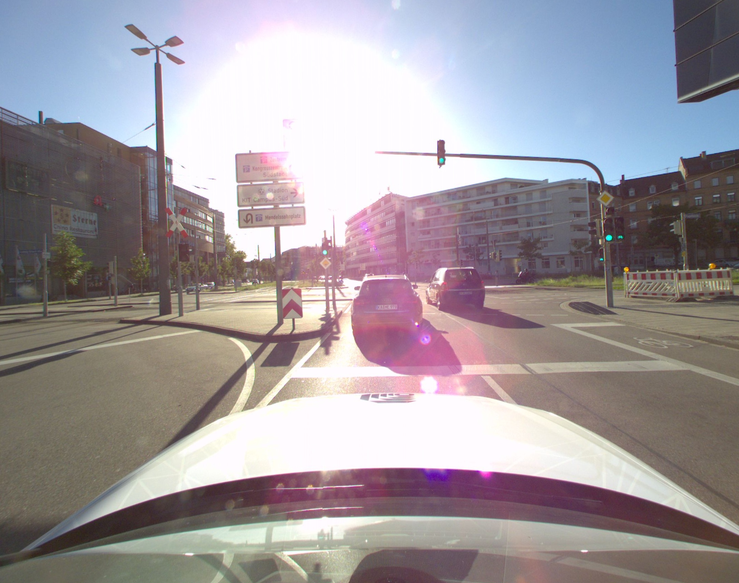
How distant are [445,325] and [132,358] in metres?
7.28

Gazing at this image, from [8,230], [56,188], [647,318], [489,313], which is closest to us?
[647,318]

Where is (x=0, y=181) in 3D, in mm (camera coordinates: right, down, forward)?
(-47071, -13964, 43355)

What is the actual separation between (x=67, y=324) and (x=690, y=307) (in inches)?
930

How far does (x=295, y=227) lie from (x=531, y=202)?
70.6m

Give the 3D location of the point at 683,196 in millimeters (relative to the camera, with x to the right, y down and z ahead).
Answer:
(63966, -19006, 63517)

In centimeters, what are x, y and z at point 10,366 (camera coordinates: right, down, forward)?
(-709, 144, 698)

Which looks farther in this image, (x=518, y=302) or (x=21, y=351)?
(x=518, y=302)

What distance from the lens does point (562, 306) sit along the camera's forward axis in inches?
472

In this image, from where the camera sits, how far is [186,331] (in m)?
10.6

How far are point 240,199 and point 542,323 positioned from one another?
9.14m

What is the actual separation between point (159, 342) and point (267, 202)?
4.60 m

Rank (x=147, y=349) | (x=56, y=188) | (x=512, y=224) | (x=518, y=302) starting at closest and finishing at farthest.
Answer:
(x=147, y=349)
(x=518, y=302)
(x=56, y=188)
(x=512, y=224)

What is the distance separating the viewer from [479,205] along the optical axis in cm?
7438

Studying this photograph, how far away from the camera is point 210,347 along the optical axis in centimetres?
752

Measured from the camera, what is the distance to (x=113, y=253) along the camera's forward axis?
56.8 m

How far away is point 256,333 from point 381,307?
3214 millimetres

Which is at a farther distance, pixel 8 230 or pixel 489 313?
pixel 8 230

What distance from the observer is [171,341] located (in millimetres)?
8842

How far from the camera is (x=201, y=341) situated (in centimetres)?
853

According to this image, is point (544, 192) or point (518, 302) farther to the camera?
point (544, 192)

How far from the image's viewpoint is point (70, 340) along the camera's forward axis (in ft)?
33.3

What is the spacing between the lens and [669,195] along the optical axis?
213 feet
